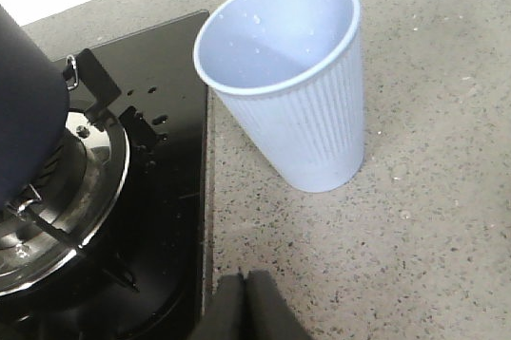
Does the part of the pot at (4, 91) lie within pixel columns 0 to width / 2?
Yes
To blur out the part of the pot at (4, 91) for privacy, which half of the image should I blur, right or left?
Left
